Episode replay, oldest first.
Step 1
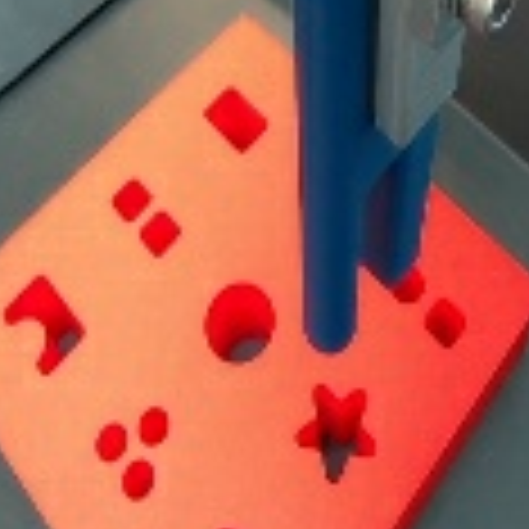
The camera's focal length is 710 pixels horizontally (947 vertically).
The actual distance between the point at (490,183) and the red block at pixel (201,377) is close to 21 centimetres.
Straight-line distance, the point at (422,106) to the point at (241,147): 31 centimetres.
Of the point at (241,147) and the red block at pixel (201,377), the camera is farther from the point at (241,147).
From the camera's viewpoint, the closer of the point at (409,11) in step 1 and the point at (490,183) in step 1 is the point at (409,11) in step 1.
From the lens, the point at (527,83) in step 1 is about 42 centimetres away.
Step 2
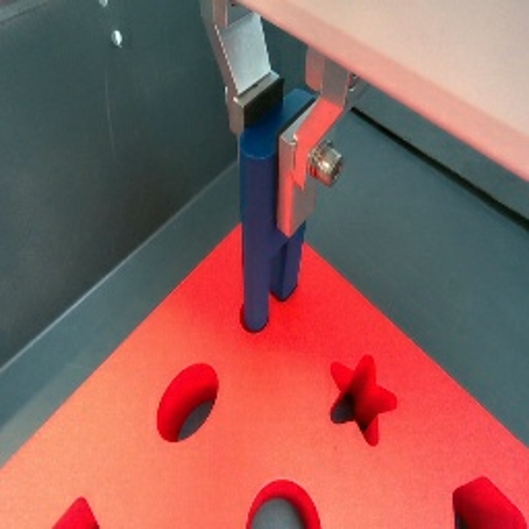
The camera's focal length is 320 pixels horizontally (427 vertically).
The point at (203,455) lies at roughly 16 centimetres from the camera.
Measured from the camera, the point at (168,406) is 18 centimetres away.
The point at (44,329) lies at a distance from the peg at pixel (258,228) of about 20 centimetres.
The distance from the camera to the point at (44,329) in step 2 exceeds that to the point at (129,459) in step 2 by 9 centimetres.
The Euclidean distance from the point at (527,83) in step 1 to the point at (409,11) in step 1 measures 34 centimetres.
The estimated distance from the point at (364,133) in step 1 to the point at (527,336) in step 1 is 27 centimetres.
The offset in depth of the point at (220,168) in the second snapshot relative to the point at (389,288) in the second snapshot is 6 centimetres.
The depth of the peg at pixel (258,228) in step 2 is 14 centimetres.
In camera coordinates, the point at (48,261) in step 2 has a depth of 23 centimetres.
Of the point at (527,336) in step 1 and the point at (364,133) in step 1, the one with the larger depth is the point at (527,336) in step 1.
